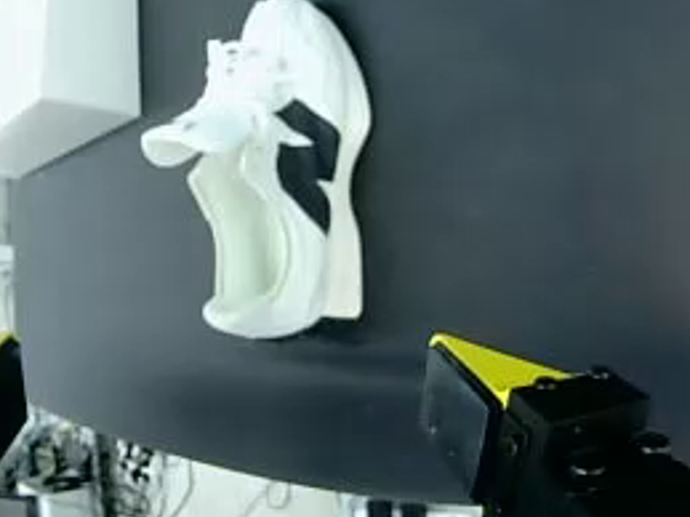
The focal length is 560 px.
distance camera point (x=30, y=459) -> Around 203 centimetres.
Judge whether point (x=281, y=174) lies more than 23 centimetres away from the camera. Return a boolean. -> True
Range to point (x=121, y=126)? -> Around 66 centimetres.
